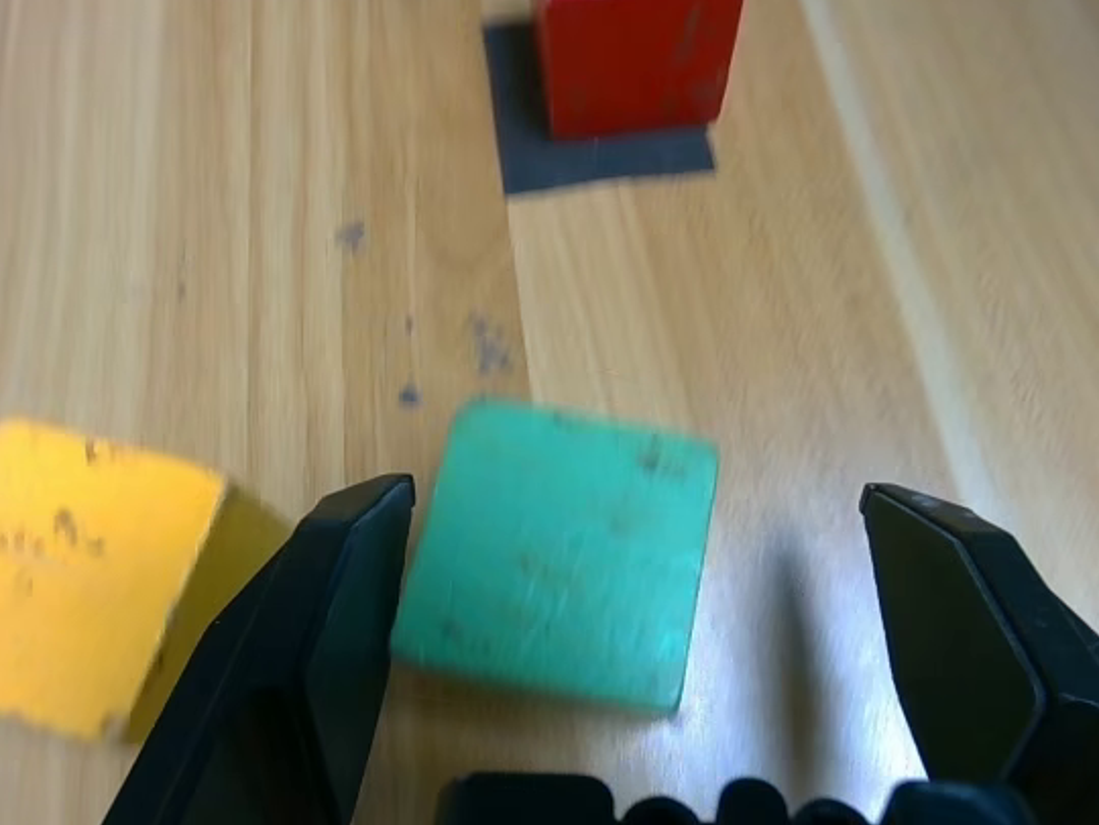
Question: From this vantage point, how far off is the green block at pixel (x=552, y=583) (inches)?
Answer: Somewhere near 4 inches.

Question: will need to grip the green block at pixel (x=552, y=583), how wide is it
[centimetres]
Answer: 4 centimetres wide.

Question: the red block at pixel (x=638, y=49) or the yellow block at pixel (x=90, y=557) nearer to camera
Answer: The nearer one is the yellow block.

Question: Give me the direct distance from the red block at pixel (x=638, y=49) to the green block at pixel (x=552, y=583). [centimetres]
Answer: Around 12 centimetres, point to point.

